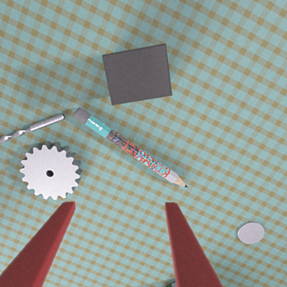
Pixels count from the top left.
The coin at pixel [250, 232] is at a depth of 26.1 cm.
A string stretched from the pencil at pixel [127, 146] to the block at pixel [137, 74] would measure 7.6 cm.
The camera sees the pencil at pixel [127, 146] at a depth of 22.3 cm.
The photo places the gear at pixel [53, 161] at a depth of 22.5 cm.
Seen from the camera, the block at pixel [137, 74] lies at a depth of 16.5 cm.
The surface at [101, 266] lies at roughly 27.8 cm from the camera.
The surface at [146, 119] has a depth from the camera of 22.5 cm.
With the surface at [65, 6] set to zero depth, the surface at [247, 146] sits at 3.7 cm.
